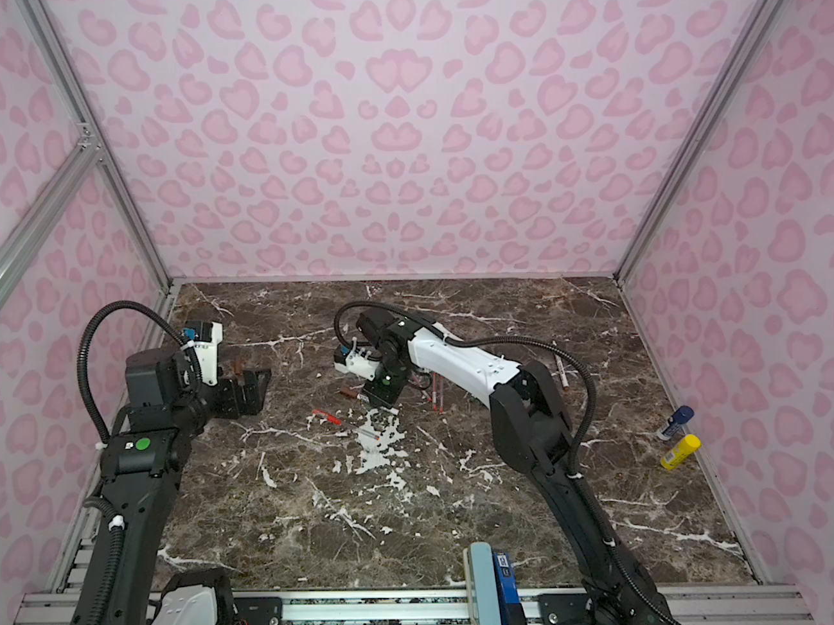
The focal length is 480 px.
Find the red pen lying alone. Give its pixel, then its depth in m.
(317, 412), 0.985 m
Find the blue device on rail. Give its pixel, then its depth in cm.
(509, 608), 72.1 cm
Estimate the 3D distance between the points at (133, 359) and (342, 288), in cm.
67.8
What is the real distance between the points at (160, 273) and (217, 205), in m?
0.265
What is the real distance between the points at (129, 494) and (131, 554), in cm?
6.1
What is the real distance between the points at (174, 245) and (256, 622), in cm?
84.9
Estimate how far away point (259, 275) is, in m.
1.266
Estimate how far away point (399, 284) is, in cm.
122.0
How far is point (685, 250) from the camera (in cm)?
104.3
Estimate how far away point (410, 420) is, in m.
0.981
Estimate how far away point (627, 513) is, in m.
0.857
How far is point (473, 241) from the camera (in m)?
1.187
